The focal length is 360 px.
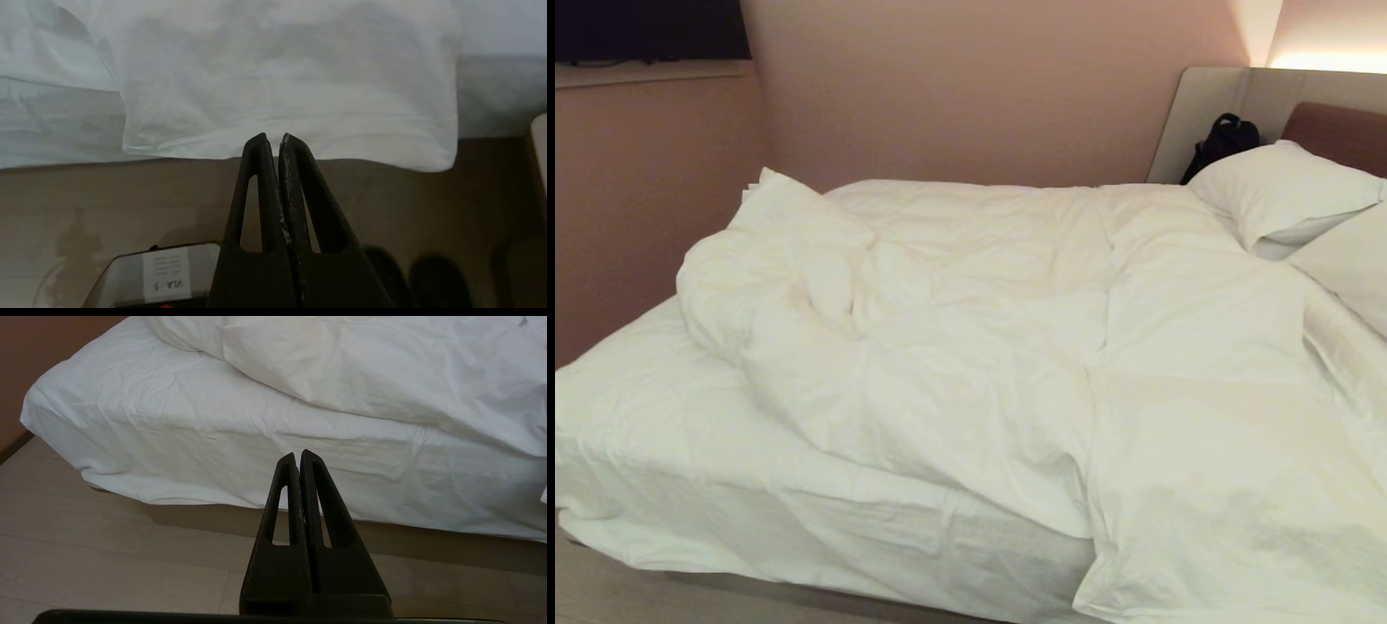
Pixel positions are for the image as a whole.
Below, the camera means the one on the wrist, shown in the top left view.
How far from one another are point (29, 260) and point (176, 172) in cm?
53.8

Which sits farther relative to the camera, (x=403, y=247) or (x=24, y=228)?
(x=24, y=228)

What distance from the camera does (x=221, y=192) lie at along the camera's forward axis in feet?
3.182

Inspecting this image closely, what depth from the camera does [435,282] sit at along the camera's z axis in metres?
0.844

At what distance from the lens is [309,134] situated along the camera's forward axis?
0.384 metres

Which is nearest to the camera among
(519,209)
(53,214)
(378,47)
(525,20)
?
(378,47)

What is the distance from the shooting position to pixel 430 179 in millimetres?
923

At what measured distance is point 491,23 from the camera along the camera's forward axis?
1.345 feet

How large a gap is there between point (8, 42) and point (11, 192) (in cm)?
88.2

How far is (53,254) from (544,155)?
1.177 m

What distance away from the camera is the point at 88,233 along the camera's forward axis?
1.018 metres

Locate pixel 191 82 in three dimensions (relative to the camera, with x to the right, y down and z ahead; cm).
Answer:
(-9.5, -8.1, 40.6)

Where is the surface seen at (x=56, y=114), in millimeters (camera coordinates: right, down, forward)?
(-345, -63, 548)

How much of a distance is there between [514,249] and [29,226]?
132.0cm

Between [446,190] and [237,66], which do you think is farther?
[446,190]

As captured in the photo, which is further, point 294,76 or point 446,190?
point 446,190

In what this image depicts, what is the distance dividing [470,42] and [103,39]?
416 millimetres

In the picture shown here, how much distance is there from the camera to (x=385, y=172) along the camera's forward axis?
36.74 inches

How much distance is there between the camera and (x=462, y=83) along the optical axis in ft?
1.478

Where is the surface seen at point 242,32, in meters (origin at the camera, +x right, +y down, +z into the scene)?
(-0.032, -0.125, 0.367)

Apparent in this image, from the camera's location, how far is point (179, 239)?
0.963 m

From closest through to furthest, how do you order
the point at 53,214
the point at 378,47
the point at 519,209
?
the point at 378,47 → the point at 519,209 → the point at 53,214

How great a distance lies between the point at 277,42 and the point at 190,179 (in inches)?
27.78
